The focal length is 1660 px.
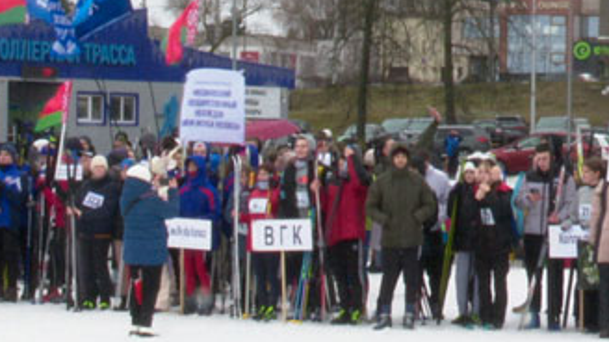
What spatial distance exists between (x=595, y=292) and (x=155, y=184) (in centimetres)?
449

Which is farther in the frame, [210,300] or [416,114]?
[416,114]

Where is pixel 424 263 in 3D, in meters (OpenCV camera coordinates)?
(1.28, 0.98, 17.87)

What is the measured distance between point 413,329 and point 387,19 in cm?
4175

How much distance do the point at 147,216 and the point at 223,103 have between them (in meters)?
2.76

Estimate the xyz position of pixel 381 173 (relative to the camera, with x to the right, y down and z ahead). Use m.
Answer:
(0.84, 0.03, 18.19)

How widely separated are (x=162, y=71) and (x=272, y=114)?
14.1 metres

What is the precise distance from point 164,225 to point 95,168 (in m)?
2.69

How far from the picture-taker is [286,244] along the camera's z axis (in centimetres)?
1757

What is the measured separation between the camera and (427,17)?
58.3 meters

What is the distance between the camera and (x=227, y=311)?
61.3 feet

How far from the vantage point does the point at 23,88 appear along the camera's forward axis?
2062 inches

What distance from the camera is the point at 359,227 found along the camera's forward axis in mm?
17485

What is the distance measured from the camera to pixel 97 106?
53976 millimetres

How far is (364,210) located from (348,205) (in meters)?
0.22

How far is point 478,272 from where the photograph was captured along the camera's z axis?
1694 cm

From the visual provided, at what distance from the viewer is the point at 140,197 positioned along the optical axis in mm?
15890

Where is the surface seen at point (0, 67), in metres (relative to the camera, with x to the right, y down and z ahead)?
(-9.22, -3.13, 49.95)

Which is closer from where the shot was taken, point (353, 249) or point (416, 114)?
point (353, 249)

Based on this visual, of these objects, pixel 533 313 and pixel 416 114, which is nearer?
pixel 533 313

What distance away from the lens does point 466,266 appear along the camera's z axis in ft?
56.6
